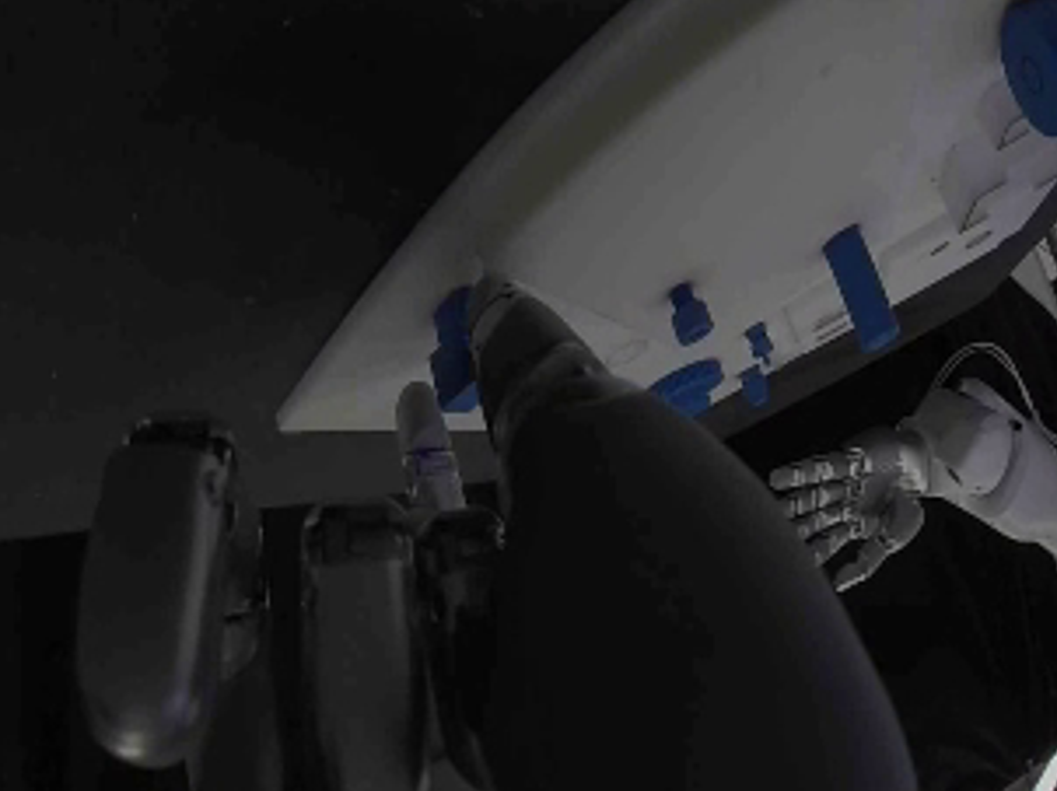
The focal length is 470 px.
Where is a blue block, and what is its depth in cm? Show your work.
Position in the image: (859, 281)
Endpoints: (839, 235), (884, 345)
Size in pixels = √((884 - 839)² + (345 - 235)²) = 119 px
Physical size ≈ 3.8 cm
Distance = focal length · physical size / size in pixels = 470 · 3.8 / 119 = 15.0 cm
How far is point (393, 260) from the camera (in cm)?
11.7
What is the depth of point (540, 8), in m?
0.07
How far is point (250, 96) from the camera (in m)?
0.07
